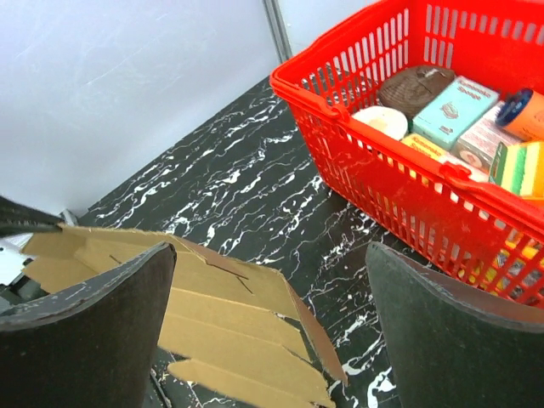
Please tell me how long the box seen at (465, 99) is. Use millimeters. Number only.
117
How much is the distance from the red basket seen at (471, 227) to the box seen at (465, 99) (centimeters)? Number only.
26.2
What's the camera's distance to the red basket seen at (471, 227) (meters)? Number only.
0.336
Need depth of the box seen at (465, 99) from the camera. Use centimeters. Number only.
50.0
